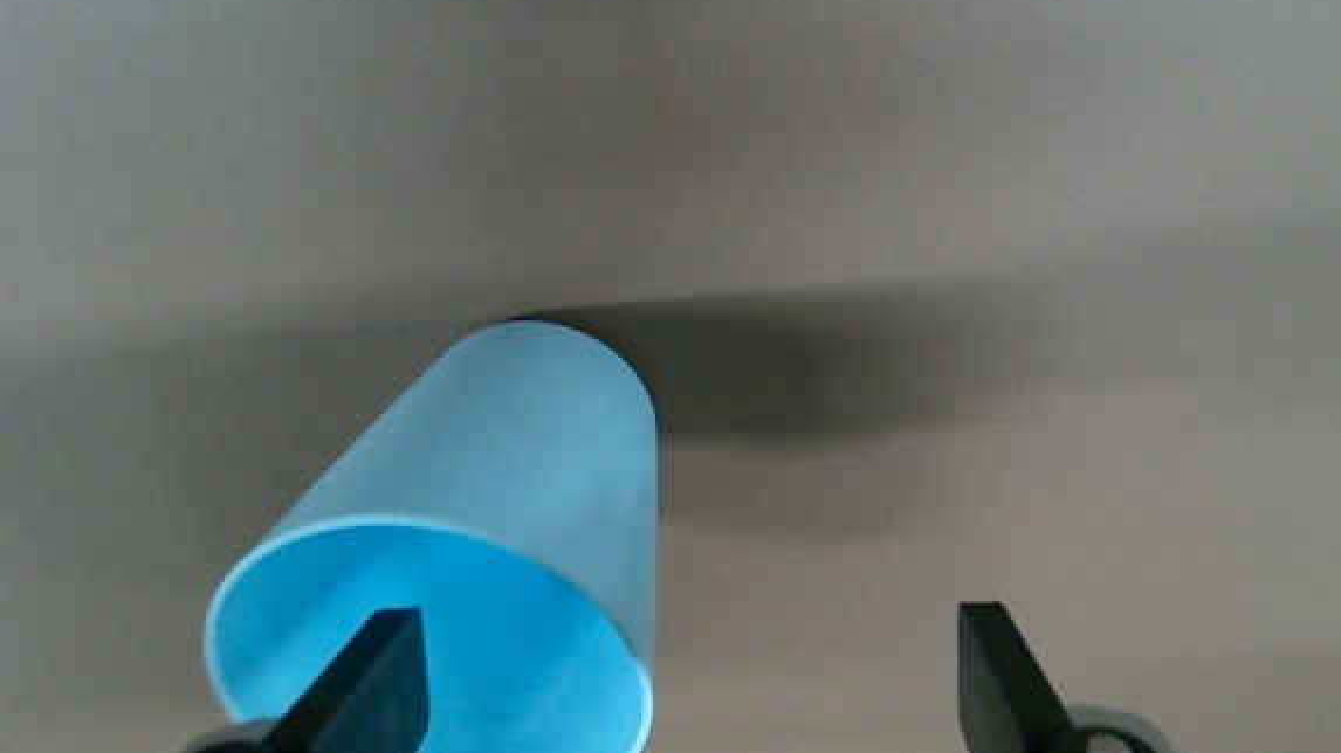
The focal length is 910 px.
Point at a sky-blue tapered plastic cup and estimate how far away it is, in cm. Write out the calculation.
Position in the image: (492, 506)
Opposite edges: (343, 457), (642, 744)
Size in the image = sqrt((642 - 343)**2 + (744 - 457)**2) = 414 px
Physical size ~ 7.3 cm
Depth = focal length * physical size / size in the image = 910 * 7.3 / 414 = 16.0 cm
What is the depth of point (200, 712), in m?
0.28
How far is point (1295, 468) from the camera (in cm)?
22.6
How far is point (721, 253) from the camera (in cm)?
20.5
